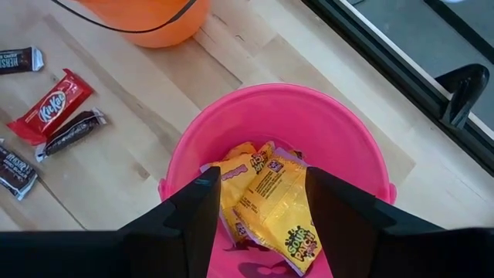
Which vertical edge of the frame is the closest one to the orange bucket at column 157, row 23, right or left? Left
If the image were flipped so that up becomes down, which side of the yellow packet at column 272, row 208 would the dark brown chocolate bar at column 19, row 60 be on, left or right? Left
In a horizontally flipped copy of this image, which side of the yellow packet at column 272, row 208 would the dark brown chocolate bar at column 19, row 60 be on, left or right? Right
